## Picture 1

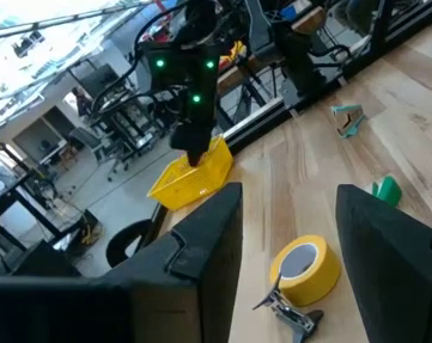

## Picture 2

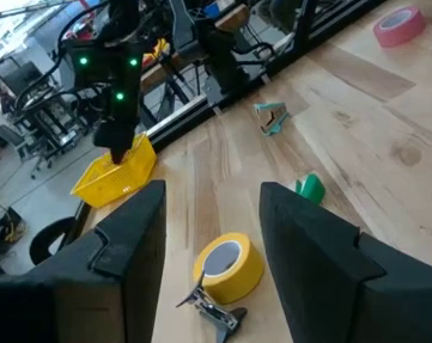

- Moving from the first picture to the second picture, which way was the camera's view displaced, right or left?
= right
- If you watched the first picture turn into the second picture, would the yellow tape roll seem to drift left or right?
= left
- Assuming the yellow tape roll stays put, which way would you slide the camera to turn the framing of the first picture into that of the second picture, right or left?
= right
